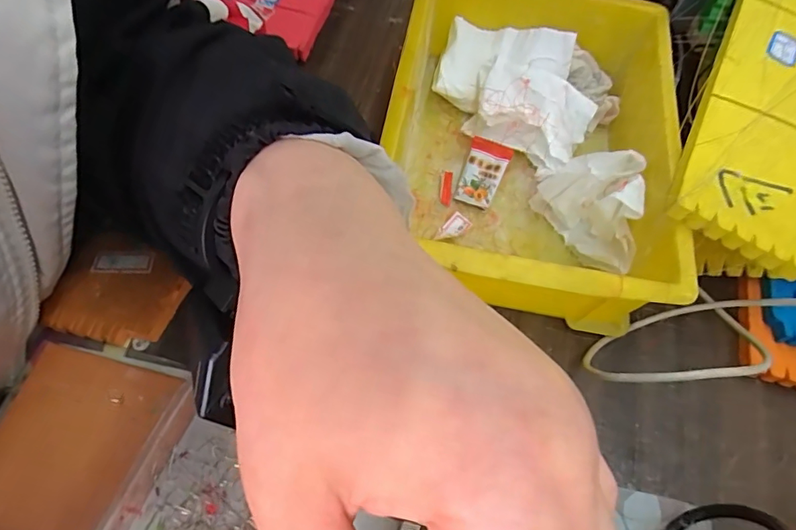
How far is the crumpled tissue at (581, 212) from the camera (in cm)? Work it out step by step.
Edge pixels: (617, 150), (618, 273)
Physical size ≈ 8.3 cm
Size in the image = √((618 − 617)² + (273 − 150)²) = 123 px
Focal length ≈ 470 px
Distance = focal length × physical size ÷ size in the image = 470 × 8.3 ÷ 123 = 31.7 cm
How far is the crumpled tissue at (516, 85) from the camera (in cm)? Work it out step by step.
Edge pixels: (435, 92), (583, 92)
Physical size ≈ 11.2 cm
Size in the image = 583 − 435 = 148 px
Distance = focal length × physical size ÷ size in the image = 470 × 11.2 ÷ 148 = 35.6 cm
